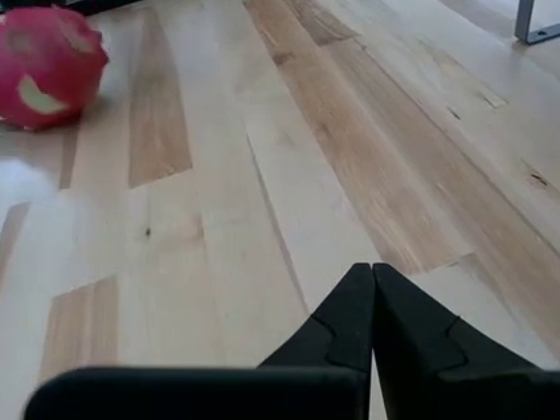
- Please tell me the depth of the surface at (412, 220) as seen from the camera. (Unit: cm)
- 23.0 centimeters
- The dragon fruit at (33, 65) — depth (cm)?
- 36.4 centimeters
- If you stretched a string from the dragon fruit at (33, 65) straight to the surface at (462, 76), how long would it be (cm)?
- 33.7 centimeters
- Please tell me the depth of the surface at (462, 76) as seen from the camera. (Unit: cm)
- 31.3 centimeters
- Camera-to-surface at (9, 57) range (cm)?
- 36.2 centimeters
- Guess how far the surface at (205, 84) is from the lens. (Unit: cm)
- 39.6 centimeters
